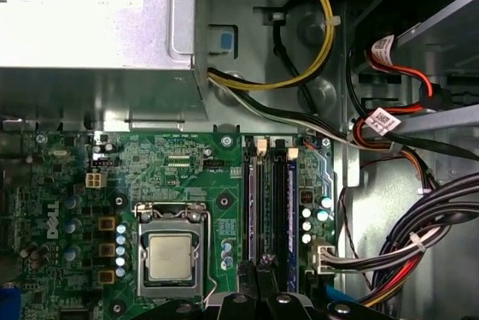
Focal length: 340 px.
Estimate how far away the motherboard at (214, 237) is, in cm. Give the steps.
Real span ≈ 23.4 cm
Edges: (3, 237), (333, 237)
Span in the image = 333 − 3 = 330 px
Depth = focal length × real span / span in the image = 340 × 23.4 / 330 = 24.1 cm
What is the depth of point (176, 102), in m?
0.168
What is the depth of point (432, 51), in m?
0.202
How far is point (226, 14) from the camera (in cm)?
26.2
